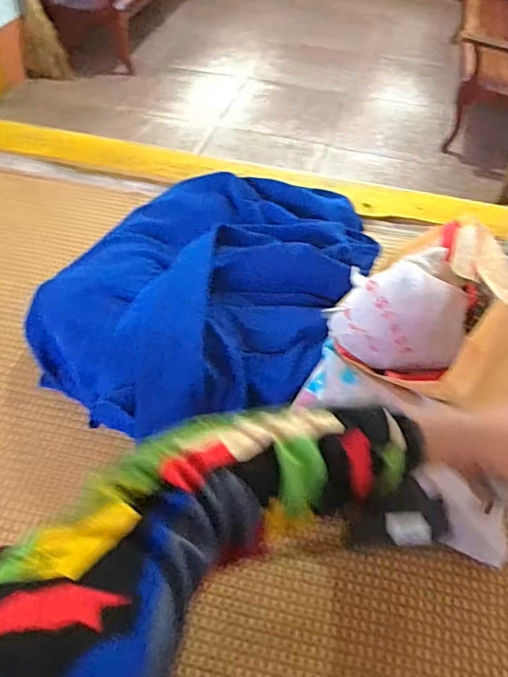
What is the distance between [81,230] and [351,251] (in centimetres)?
74.1

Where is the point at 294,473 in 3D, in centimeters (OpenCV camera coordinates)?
(2.3, 7.7, 30.2)

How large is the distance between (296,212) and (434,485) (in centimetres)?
60.6

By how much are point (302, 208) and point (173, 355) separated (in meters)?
0.46

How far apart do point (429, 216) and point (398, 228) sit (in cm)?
8.8

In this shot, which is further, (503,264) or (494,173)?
(494,173)

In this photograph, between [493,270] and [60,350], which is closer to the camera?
[493,270]

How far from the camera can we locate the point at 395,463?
1.076 ft

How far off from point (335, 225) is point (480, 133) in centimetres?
182.0

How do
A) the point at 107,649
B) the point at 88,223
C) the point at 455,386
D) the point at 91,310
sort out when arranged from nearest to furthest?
the point at 107,649
the point at 455,386
the point at 91,310
the point at 88,223

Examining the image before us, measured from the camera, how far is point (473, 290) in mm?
784

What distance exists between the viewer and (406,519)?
340mm

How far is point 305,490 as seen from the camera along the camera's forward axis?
0.31m

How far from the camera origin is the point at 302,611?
0.73 m

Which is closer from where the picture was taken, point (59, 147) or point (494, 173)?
point (59, 147)

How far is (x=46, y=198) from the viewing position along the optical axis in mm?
1383

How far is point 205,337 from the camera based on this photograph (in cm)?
81.0

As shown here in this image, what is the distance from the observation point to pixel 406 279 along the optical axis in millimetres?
671

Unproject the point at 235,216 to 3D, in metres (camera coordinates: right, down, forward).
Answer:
(-0.035, -0.238, 1.016)

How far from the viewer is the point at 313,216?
3.509 ft

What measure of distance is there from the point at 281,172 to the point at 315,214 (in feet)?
1.35

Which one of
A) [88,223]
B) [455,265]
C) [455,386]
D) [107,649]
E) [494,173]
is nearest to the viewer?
[107,649]

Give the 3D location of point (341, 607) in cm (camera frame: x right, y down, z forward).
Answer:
(12.2, 37.2, 72.9)
